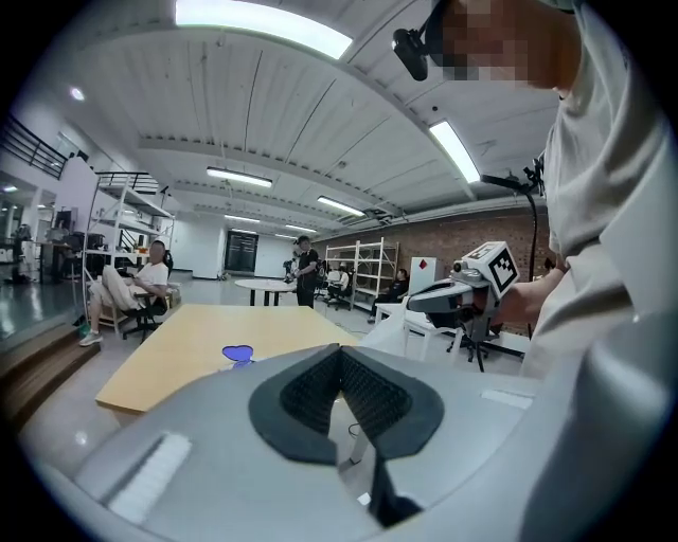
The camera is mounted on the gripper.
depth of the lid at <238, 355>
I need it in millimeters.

462 mm

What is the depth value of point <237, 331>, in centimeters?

72.2 cm

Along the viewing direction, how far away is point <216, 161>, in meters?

2.314 m

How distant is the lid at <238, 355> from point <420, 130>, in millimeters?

2351 mm

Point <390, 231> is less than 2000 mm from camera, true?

no

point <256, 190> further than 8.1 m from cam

no

